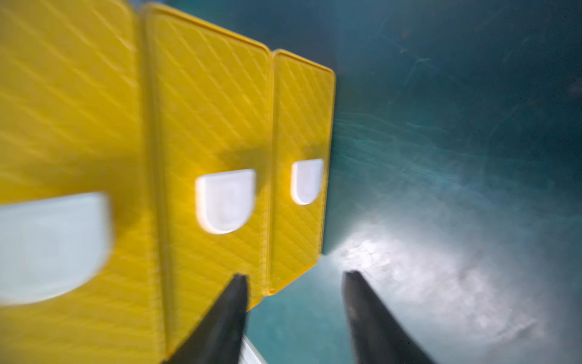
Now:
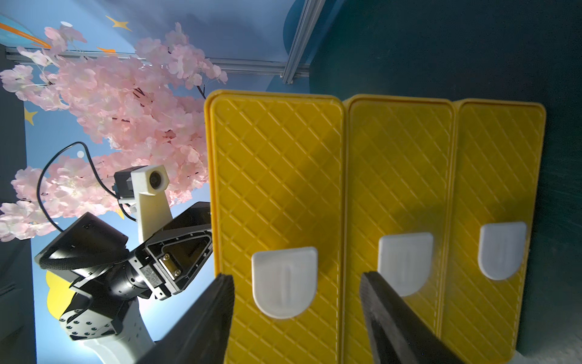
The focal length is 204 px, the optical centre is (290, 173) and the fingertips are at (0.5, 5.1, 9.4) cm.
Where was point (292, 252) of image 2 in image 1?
[49, 204]
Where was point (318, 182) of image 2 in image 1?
[97, 109]
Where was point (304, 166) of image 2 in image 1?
[68, 84]
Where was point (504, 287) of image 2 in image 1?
[313, 209]
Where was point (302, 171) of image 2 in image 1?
[64, 90]
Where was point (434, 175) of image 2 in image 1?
[255, 117]
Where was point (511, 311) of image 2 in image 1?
[318, 227]
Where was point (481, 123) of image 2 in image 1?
[292, 75]
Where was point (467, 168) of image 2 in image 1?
[283, 114]
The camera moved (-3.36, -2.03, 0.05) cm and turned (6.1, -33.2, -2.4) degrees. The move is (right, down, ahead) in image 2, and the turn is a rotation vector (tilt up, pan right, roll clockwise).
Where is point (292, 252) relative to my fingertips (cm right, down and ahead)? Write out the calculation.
In image 1: (49, 204)
Lens distortion: small
Without the rotation = (49, 204) rotated by (-6.1, 33.2, 2.4) degrees = (227, 208)
Disparity in x = 227 − 292 = -65 px
Pixels from centre = 227 − 290 = -63 px
Depth = (focal length × move right − pixels from centre × move ahead) ÷ disparity = (204 × (-3.36) − (-63) × 0.05) ÷ (-65) = (-685.44 − (-3.15)) ÷ (-65) = -682.29 ÷ (-65) = 10.5 cm
Right of the camera ≈ 0.1 cm
Down from the camera ≈ 3.8 cm
From the fingertips = (right, down, depth) − fingertips = (0.1, 3.8, 10.5) − (0.5, 5.1, 9.4) = (-0.4, -1.3, 1.1) cm
Between the fingers? no
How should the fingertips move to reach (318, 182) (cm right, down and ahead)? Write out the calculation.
In image 1: (97, 109)
Lens distortion: small
Without the rotation = (97, 109) rotated by (-6.1, 33.2, 2.4) degrees = (257, 142)
Disparity in x = 257 − 318 = -61 px
Pixels from centre = 257 − 290 = -33 px
Depth = (focal length × move right − pixels from centre × move ahead) ÷ disparity = (204 × (-3.36) − (-33) × 0.05) ÷ (-61) = (-685.44 − (-1.65)) ÷ (-61) = -683.79 ÷ (-61) = 11.2 cm
Right of the camera = (x − centre x) × depth ÷ focal length = (318 − 290) × 11.2 ÷ 204 = 1.5 cm
Down from the camera = (y − centre y) × depth ÷ focal length = (182 − 173) × 11.2 ÷ 204 = 0.5 cm
From the fingertips = (right, down, depth) − fingertips = (1.5, 0.5, 11.2) − (0.5, 5.1, 9.4) = (1.0, -4.6, 1.8) cm
Between the fingers? no
